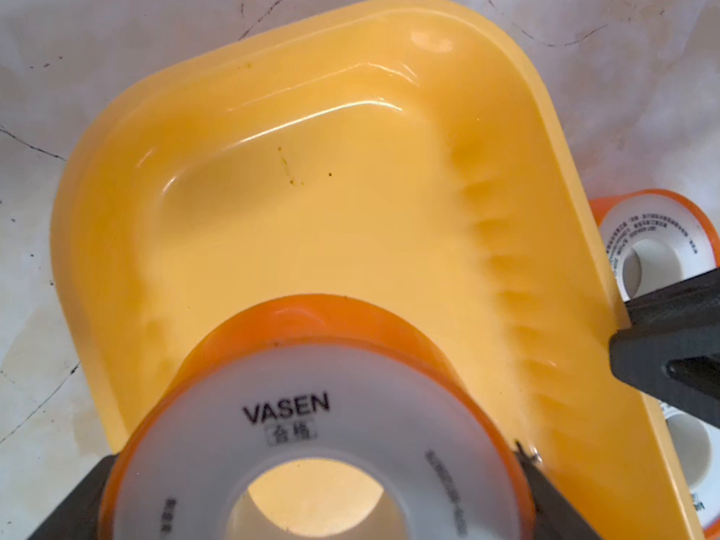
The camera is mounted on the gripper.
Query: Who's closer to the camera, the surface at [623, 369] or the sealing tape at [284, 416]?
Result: the sealing tape at [284, 416]
